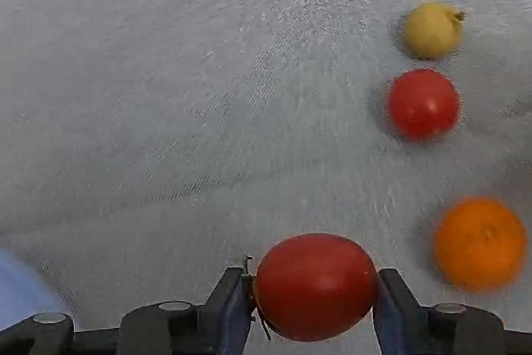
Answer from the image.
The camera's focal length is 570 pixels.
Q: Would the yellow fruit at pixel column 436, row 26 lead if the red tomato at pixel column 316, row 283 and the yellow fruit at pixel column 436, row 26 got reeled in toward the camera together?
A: No
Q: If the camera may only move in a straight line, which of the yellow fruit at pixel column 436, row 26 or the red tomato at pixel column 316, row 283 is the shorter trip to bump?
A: The red tomato
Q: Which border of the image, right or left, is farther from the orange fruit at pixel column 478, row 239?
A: Left
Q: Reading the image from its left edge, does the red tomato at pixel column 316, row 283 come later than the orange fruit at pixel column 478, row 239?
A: No
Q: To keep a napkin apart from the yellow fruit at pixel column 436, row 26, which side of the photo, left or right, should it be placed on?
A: Left
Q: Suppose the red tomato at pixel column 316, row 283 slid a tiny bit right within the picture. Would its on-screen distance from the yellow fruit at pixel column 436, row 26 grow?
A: No
